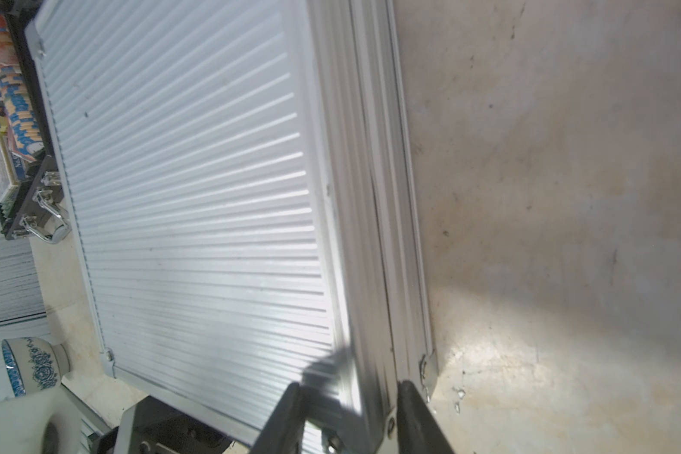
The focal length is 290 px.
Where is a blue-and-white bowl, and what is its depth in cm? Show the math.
Pixel: (31, 365)
Endpoints: (29, 337), (43, 389)
Size in the image = sqrt((43 - 29)^2 + (389 - 337)^2) = 54 px
Actual size: about 8.0 cm
Distance = focal length * actual size / size in the image = 290 * 8.0 / 54 = 43.0 cm
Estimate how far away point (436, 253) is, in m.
0.12
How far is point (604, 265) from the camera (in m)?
0.10
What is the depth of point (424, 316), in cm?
11.9
